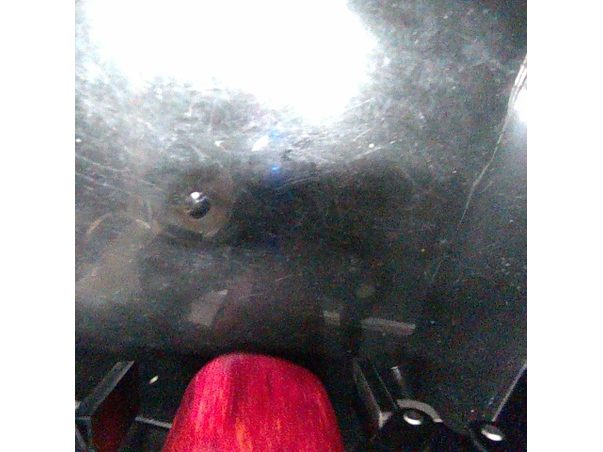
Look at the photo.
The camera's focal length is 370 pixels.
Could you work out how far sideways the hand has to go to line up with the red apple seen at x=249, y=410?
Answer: 0.3cm to the right
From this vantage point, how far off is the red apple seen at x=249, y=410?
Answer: 12.1cm
